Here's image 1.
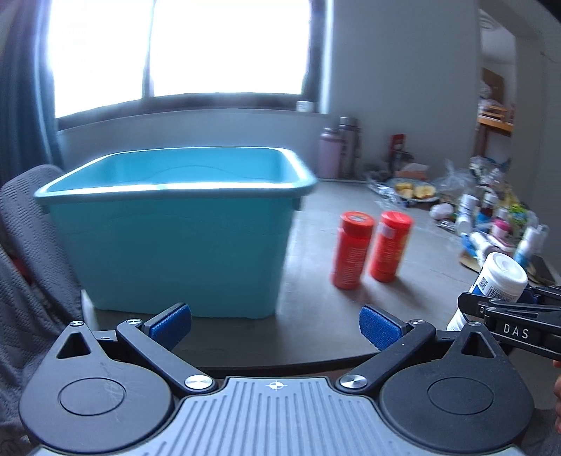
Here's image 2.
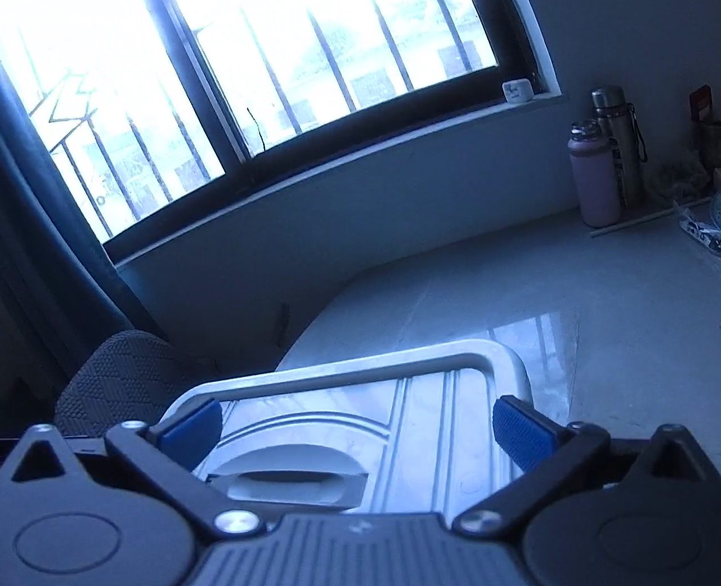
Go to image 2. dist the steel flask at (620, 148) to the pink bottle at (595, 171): 84 mm
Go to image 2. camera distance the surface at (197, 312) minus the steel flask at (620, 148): 430 mm
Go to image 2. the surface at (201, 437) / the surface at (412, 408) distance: 152 mm
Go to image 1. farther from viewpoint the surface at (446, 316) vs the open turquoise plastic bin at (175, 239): The surface at (446, 316)
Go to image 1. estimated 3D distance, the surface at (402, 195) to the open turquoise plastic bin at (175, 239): 769 mm
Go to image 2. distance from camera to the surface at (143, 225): 1078 mm
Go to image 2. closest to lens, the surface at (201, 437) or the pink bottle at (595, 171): The surface at (201, 437)
